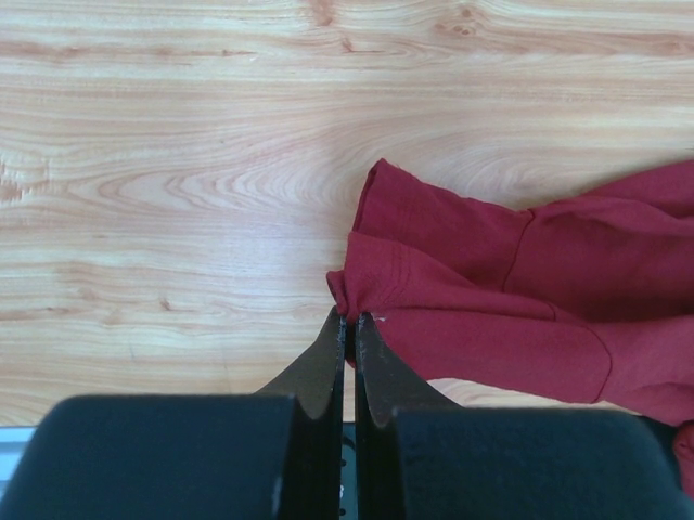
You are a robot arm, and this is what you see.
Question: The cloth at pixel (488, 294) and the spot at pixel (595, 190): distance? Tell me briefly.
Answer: They're about 4.3 inches apart.

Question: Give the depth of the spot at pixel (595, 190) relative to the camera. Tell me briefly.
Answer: Looks like 11.2 inches.

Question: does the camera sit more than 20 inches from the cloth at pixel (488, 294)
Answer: no

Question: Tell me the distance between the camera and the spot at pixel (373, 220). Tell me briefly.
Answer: It's roughly 10.5 inches from the lens.

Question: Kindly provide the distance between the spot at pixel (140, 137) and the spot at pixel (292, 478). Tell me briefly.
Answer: I'd say 11.1 inches.

